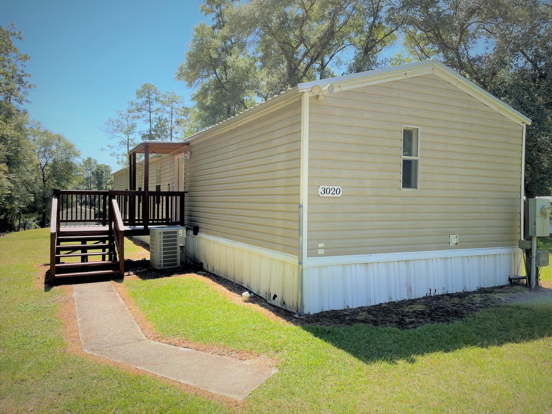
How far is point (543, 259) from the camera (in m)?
7.550
